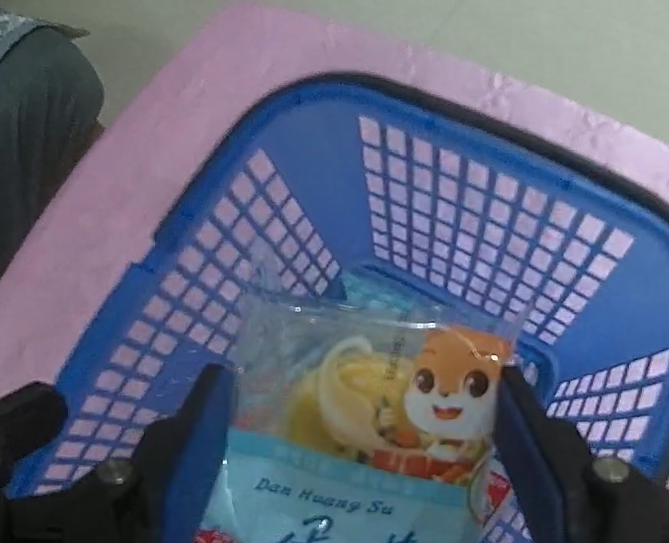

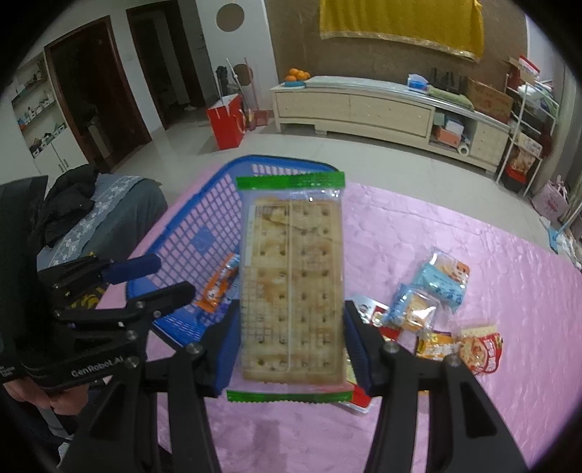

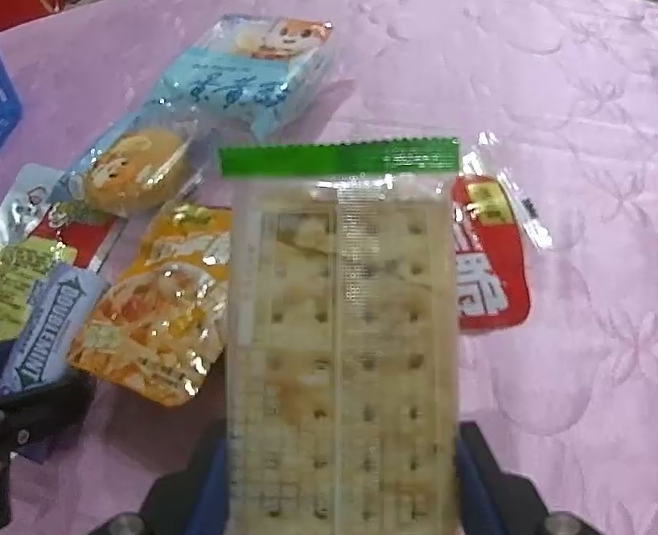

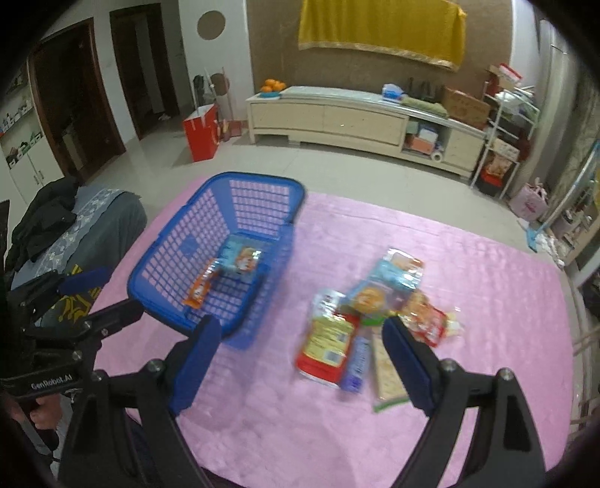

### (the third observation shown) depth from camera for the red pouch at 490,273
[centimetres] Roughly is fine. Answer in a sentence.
Judging by eye, the red pouch at 490,273 is 16 cm from the camera.

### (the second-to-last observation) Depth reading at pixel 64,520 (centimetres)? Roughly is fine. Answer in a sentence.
The distance between the lens and pixel 64,520 is 14 cm.

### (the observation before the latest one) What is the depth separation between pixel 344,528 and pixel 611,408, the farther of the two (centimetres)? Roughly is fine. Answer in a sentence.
Taking pixel 344,528 as the reference, pixel 611,408 is farther away by 5 cm.

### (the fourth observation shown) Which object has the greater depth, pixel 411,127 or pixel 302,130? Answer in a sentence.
Of pixel 411,127 and pixel 302,130, the one with the larger depth is pixel 302,130.

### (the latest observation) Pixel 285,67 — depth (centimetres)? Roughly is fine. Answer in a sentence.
The distance from the camera to pixel 285,67 is 130 cm.

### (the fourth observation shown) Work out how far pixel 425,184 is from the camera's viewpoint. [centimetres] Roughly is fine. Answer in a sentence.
The picture puts pixel 425,184 at a depth of 122 cm.

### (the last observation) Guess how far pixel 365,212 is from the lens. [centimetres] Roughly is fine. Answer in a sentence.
Pixel 365,212 is at a depth of 46 cm.

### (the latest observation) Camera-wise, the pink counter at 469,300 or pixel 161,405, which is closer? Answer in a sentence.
Measured from the camera, the closer of the pink counter at 469,300 and pixel 161,405 is pixel 161,405.

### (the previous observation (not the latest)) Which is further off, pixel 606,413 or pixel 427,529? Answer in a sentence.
Between pixel 427,529 and pixel 606,413, the one that lies farther from the camera is pixel 606,413.

